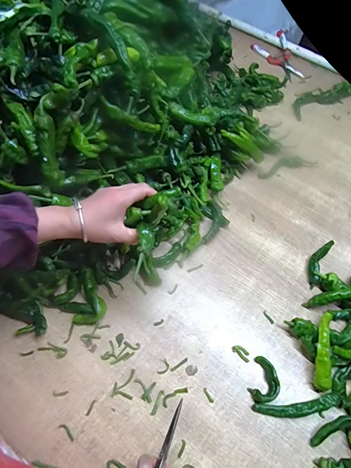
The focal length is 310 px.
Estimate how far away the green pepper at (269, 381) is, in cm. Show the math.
Edge pixels: (262, 356), (262, 404)
True size ≈ 7.8 cm
Size in the image = 404 − 356 = 48 px
Depth = focal length × true size ÷ size in the image = 310 × 7.8 ÷ 48 = 50.4 cm
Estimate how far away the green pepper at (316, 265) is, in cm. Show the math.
Edge pixels: (329, 240), (311, 288)
True size ≈ 10.2 cm
Size in the image = √((329 − 311)² + (288 − 240)²) = 51 px
Depth = focal length × true size ÷ size in the image = 310 × 10.2 ÷ 51 = 62.0 cm
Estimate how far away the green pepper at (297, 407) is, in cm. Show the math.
Edge pixels: (252, 410), (341, 396)
True size ≈ 14.1 cm
Size in the image = √((341 − 252)² + (410 − 396)²) = 90 px
Depth = focal length × true size ÷ size in the image = 310 × 14.1 ÷ 90 = 48.6 cm
